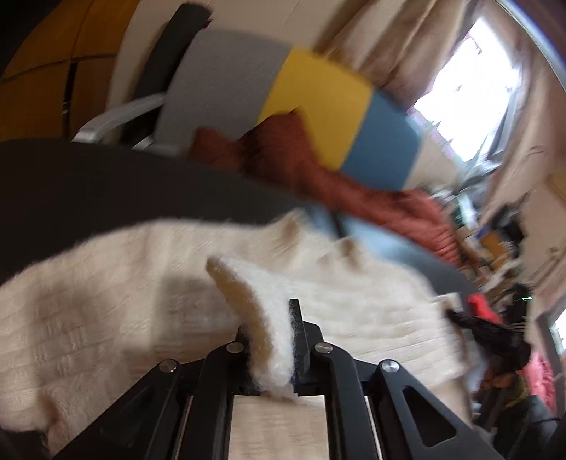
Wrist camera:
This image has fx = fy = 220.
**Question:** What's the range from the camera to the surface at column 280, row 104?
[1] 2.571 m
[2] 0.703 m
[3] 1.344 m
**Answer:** [2]

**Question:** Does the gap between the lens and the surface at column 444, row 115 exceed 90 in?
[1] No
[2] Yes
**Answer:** [1]

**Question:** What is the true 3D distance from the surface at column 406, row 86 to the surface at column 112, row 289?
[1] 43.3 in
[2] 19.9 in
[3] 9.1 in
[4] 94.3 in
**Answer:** [1]

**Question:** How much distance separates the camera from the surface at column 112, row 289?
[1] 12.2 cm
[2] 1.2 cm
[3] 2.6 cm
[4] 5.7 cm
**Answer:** [1]

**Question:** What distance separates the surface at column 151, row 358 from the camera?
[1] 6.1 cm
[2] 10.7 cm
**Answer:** [2]

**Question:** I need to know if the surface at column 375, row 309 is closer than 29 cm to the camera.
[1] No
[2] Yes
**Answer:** [2]

